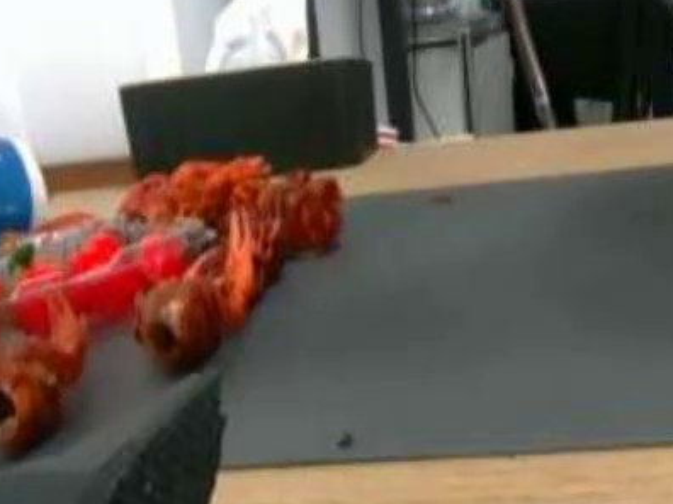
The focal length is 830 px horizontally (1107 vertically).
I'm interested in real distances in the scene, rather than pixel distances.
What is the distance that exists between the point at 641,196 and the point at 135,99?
0.547 meters

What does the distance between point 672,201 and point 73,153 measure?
0.735 meters

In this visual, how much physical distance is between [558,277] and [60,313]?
0.235 metres

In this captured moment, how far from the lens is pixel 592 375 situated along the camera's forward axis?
0.301m

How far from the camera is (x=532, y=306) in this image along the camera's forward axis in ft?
1.245

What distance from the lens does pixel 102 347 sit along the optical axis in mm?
425

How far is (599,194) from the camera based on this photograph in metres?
0.545

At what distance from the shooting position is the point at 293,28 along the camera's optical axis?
34.77 inches

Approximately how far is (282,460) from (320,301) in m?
0.156

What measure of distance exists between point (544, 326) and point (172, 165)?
60.5 centimetres

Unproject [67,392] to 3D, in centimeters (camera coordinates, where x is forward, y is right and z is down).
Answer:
(37.8, -11.3, 4.7)

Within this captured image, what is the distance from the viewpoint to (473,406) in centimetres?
29.8

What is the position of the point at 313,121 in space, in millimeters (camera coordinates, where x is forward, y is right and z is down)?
(853, -17, -97)

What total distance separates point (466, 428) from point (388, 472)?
3.3cm

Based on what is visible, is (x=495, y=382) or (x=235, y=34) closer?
(x=495, y=382)

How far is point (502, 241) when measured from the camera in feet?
1.566

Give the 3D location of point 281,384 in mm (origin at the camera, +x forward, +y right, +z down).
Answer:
(351, -21, 42)

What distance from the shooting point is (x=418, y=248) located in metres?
0.493

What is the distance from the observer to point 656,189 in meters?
0.538
